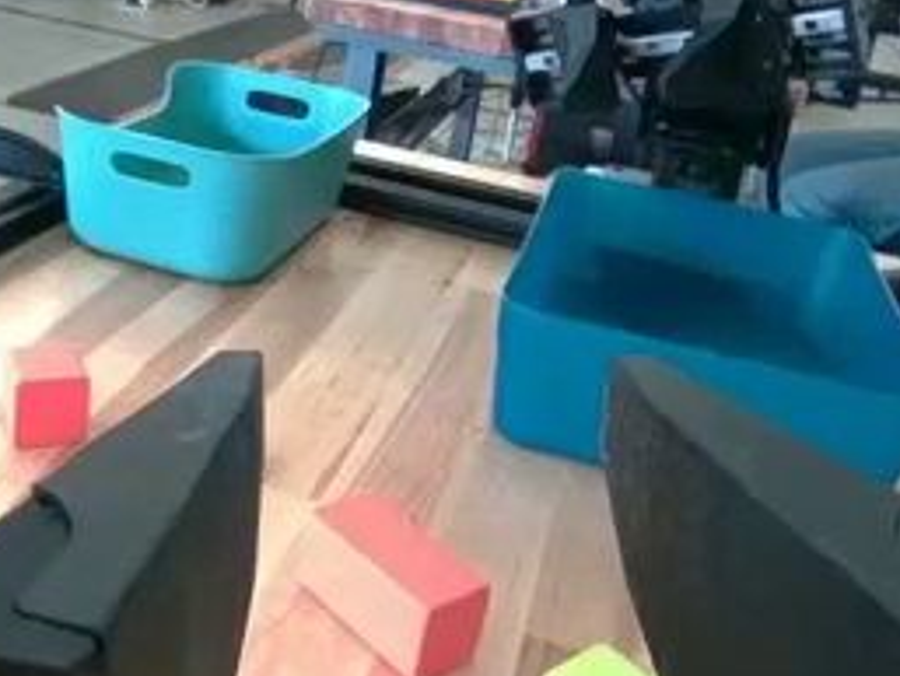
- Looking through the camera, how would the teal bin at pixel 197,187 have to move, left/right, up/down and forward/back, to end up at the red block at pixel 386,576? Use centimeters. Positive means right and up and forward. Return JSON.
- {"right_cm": 9.1, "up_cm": -12.7, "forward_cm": -24.3}
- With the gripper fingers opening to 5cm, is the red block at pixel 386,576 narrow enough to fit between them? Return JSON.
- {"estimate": true}
